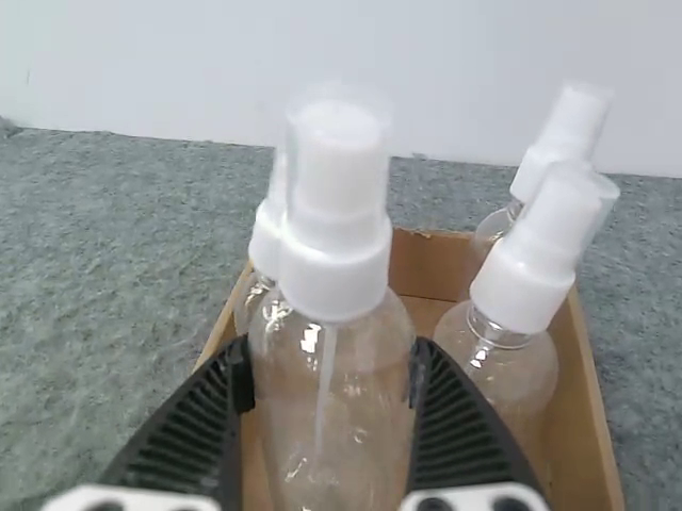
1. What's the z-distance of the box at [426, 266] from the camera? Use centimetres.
28.0cm
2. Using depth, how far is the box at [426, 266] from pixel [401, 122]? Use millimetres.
181mm
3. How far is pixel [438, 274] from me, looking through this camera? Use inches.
11.1in
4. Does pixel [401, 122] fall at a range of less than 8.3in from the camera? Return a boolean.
false
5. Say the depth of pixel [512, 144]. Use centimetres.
41.2cm
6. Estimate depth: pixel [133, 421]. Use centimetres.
22.6cm
